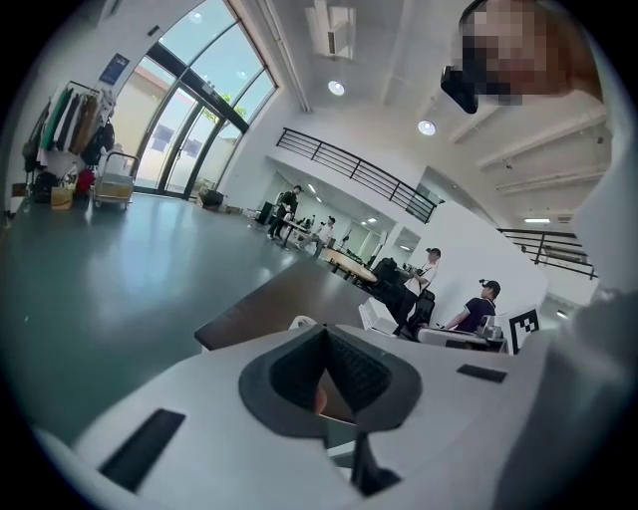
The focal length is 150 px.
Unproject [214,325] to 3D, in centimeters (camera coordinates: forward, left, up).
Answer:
(35.4, 30.5, -21.0)

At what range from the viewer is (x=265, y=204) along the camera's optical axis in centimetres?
628.2

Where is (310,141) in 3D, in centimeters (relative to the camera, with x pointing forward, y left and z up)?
(471.4, 38.7, 400.8)

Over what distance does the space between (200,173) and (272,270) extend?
3547 mm

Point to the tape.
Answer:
(302, 322)

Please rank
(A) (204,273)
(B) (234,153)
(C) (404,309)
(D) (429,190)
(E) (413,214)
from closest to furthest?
(A) (204,273)
(C) (404,309)
(B) (234,153)
(E) (413,214)
(D) (429,190)

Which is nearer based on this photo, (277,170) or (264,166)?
(264,166)

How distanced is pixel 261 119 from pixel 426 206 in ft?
20.229

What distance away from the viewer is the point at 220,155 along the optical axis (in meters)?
3.472

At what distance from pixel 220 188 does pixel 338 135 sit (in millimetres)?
4374

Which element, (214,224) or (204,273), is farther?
(214,224)

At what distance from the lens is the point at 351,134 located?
447.6 cm

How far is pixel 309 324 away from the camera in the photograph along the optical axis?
544mm

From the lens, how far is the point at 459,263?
2.717 m

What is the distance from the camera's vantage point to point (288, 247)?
14.752 feet

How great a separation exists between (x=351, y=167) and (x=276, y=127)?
10.088 ft

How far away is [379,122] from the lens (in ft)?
13.734

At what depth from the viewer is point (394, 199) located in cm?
466.6
